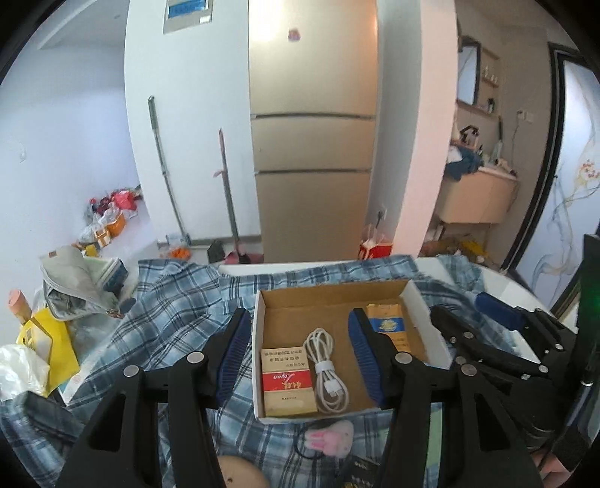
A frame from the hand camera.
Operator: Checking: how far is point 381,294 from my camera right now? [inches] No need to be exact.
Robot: 14 inches
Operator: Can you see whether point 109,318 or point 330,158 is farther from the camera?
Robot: point 330,158
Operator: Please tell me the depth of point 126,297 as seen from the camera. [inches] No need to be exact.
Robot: 13 inches
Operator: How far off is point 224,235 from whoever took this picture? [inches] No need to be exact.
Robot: 67 inches
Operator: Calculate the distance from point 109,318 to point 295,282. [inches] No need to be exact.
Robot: 13 inches
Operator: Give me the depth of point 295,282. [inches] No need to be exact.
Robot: 16 inches
